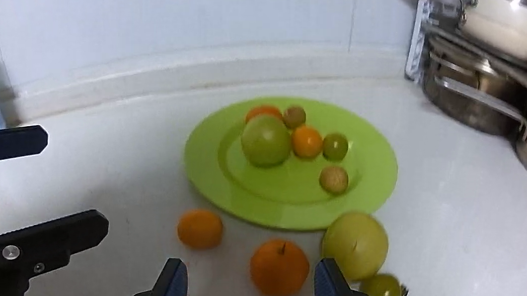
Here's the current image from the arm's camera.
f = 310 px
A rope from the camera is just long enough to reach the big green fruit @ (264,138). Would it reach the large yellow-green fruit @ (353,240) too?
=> Yes
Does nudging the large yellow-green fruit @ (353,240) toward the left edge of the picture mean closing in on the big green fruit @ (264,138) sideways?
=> Yes
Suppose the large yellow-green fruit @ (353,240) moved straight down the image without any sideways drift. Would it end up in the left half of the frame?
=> No
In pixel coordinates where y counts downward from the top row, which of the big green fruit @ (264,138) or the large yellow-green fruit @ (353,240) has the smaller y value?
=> The big green fruit
